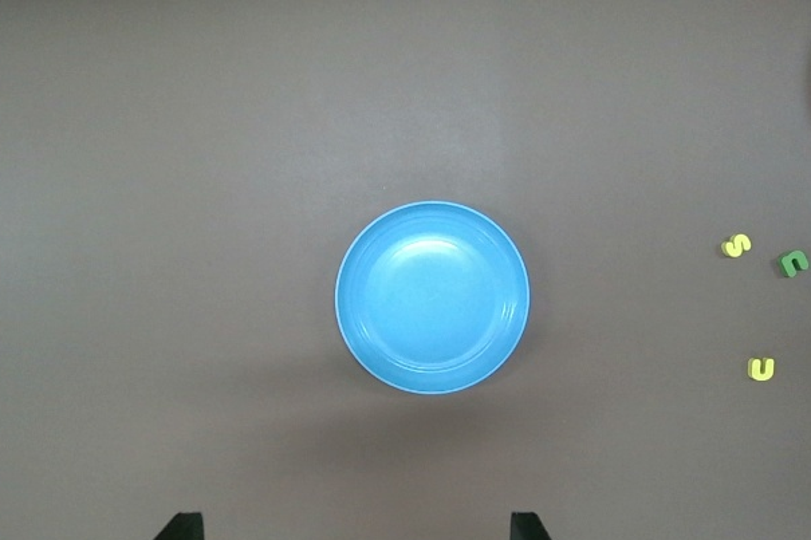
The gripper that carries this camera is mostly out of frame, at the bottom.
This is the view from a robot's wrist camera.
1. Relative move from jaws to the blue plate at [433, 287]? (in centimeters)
5.3 right; 7.1 up; 38.7 forward
